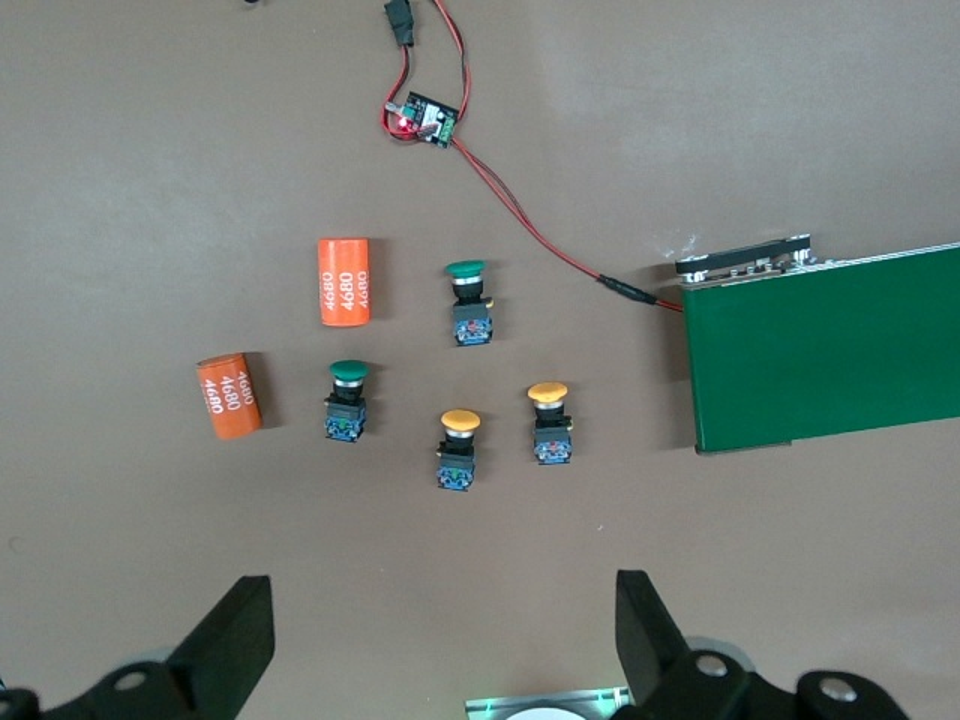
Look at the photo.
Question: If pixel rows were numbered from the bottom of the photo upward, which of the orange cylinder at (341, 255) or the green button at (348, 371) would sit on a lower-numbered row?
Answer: The green button.

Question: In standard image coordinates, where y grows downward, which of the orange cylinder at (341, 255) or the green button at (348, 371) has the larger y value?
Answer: The green button.

